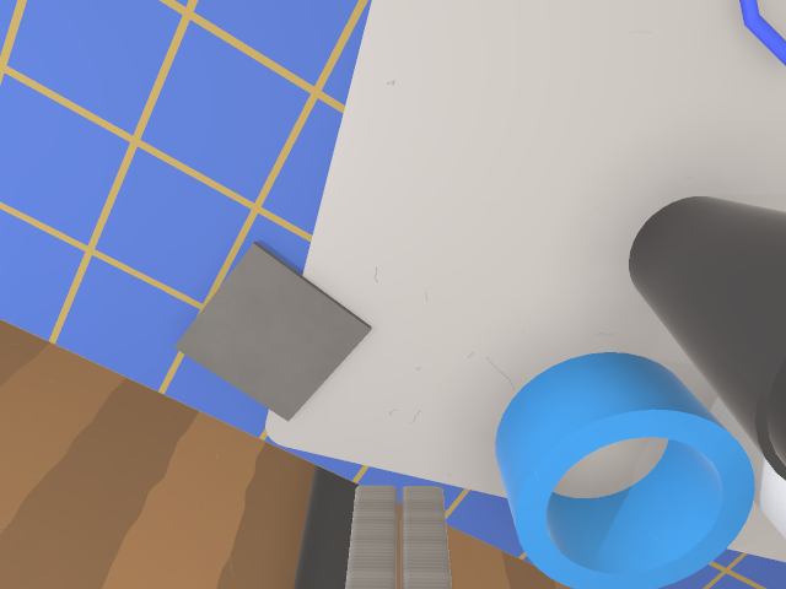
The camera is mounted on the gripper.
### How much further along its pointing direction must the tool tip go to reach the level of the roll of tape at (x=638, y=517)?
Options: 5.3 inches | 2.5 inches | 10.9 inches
5.3 inches

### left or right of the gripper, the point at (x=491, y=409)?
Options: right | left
right

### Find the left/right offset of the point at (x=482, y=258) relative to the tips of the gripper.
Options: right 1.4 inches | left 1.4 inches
right 1.4 inches

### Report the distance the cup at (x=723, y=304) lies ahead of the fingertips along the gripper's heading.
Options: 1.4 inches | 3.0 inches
3.0 inches

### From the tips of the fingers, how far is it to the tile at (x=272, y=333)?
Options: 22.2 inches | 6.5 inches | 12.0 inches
6.5 inches

